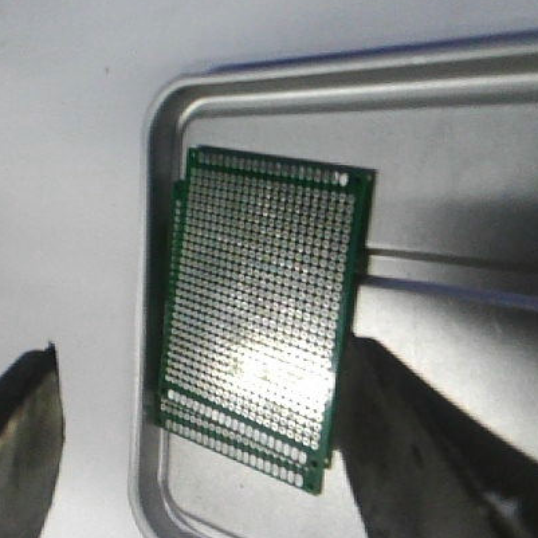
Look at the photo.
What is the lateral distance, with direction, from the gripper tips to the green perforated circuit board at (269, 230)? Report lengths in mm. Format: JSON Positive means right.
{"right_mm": 20}
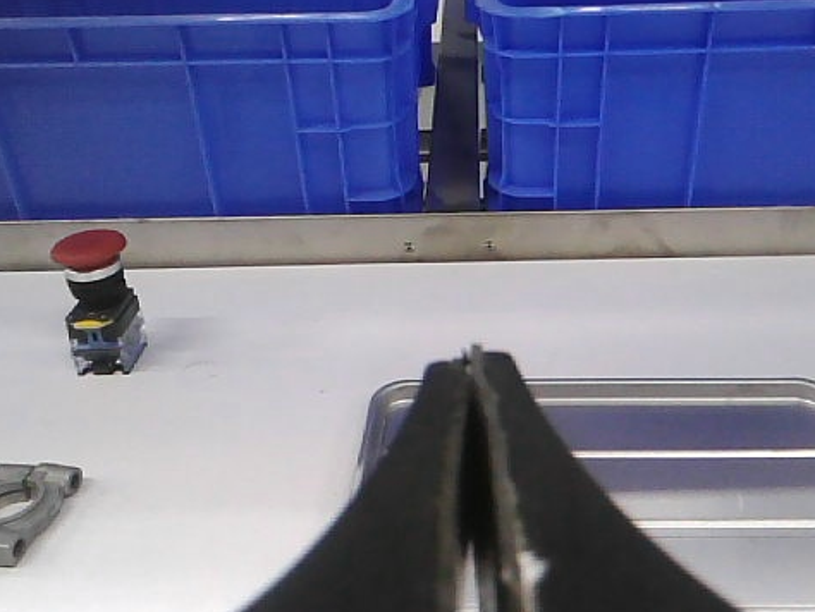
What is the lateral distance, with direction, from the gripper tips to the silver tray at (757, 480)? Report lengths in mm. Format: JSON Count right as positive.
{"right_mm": 130}
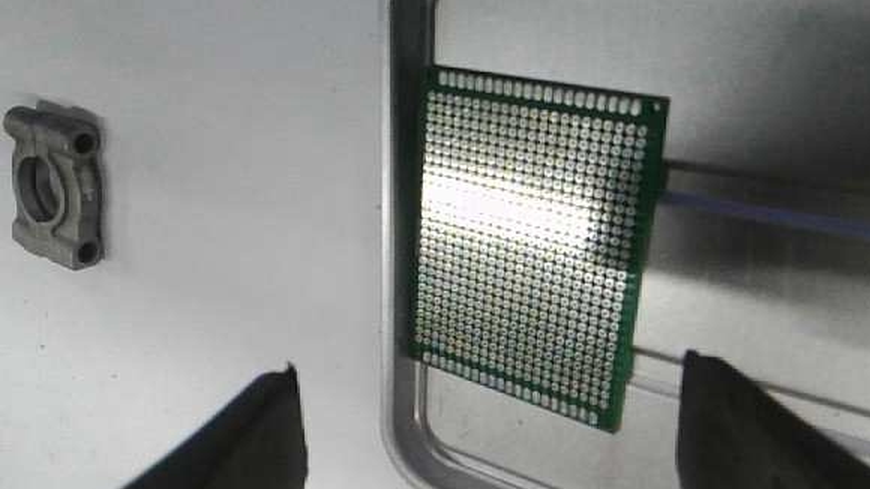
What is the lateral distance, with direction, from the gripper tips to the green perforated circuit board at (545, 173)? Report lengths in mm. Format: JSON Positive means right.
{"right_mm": 13}
